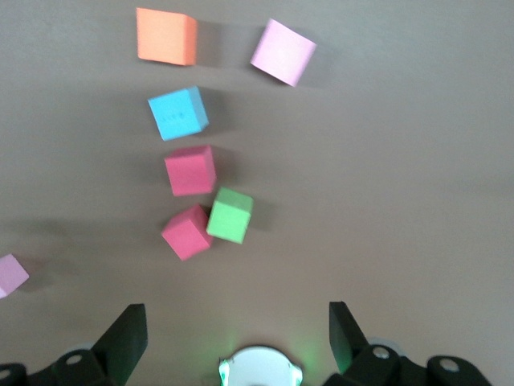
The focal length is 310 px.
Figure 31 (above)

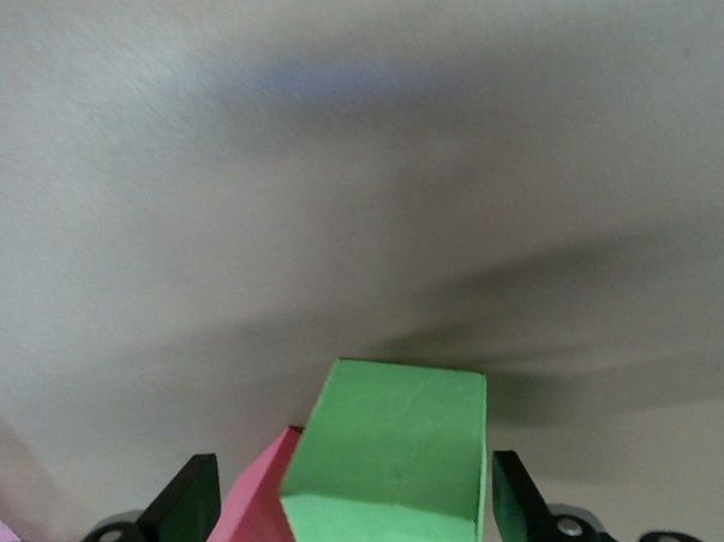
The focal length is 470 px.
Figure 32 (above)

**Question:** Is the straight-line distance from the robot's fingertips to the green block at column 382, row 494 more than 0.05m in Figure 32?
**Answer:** Nope

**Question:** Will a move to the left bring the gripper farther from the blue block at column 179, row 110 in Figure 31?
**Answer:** Nope

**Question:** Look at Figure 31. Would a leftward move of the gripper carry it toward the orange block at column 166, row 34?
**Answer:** Yep

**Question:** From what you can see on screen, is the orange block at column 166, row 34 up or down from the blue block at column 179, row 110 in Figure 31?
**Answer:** up

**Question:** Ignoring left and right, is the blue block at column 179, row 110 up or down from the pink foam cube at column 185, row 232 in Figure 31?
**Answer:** up

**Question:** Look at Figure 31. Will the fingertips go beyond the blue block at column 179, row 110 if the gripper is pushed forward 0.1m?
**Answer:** Nope

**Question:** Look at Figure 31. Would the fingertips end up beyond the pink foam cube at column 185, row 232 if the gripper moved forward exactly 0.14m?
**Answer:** Nope

